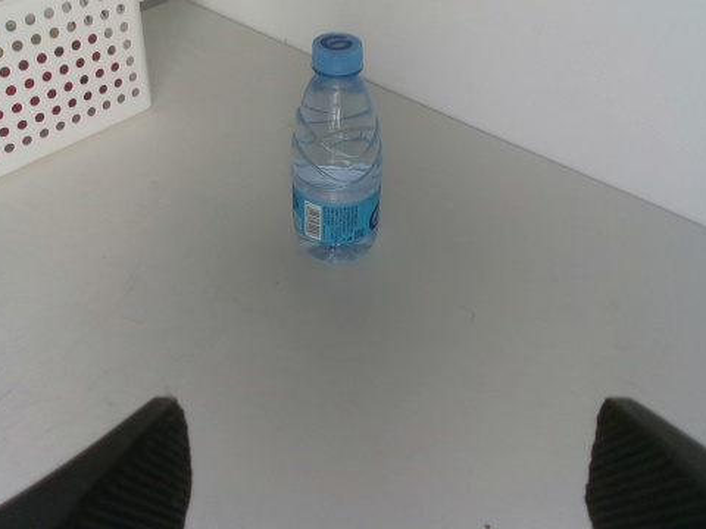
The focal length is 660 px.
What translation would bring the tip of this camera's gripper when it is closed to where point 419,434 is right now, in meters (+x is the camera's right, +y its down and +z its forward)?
(0.034, 0.075, 0.297)

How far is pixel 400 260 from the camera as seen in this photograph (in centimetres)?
52.6

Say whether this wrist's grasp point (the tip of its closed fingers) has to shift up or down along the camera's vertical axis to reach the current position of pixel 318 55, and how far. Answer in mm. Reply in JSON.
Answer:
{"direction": "up", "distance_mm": 164}

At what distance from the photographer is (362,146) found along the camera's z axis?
1.496ft

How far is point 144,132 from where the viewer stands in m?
0.636

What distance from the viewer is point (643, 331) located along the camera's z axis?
1.579 feet

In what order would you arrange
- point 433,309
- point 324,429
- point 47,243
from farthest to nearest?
point 47,243 > point 433,309 > point 324,429

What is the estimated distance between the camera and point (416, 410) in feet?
1.403

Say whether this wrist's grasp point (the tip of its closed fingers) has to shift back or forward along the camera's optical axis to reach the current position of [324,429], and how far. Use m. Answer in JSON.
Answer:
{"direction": "forward", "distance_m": 0.296}

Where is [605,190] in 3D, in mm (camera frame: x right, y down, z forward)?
(228, -67, 602)

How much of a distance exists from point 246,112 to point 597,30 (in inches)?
13.16

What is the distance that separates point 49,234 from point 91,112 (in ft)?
0.459

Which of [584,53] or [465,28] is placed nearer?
[584,53]

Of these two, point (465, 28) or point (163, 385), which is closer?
point (163, 385)

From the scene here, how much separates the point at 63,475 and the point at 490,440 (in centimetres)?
35.8

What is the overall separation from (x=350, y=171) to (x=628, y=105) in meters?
0.267

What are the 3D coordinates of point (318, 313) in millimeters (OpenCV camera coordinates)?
(-25, 36, 483)

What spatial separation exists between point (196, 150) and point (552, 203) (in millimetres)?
327

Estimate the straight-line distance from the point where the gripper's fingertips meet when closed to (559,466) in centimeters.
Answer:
32.0

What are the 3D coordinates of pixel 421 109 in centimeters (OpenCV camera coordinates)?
(7.0, -16.0, 68.5)

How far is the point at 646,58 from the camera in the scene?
534 millimetres

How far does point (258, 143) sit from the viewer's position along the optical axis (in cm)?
63.1

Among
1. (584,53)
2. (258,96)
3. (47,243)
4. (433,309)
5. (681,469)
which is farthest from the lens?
(258,96)

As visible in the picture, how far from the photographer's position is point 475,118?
0.678 m

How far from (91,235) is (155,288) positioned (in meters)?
0.082

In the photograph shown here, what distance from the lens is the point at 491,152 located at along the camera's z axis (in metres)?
0.638

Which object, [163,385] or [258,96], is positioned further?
[258,96]
